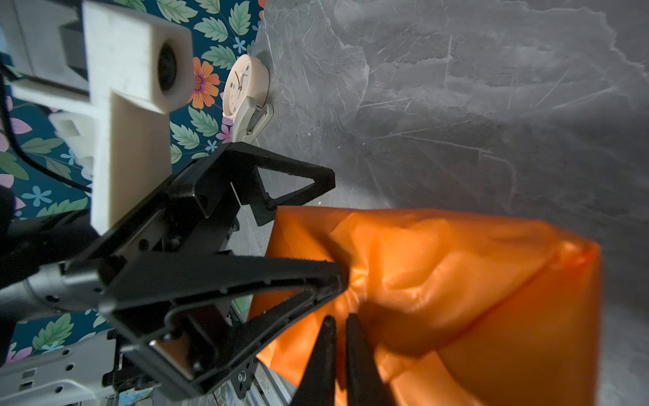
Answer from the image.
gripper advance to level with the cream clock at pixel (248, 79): 15.6 inches
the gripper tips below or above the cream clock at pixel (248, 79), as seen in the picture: below
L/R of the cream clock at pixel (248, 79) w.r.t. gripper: left
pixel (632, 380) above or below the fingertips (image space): below
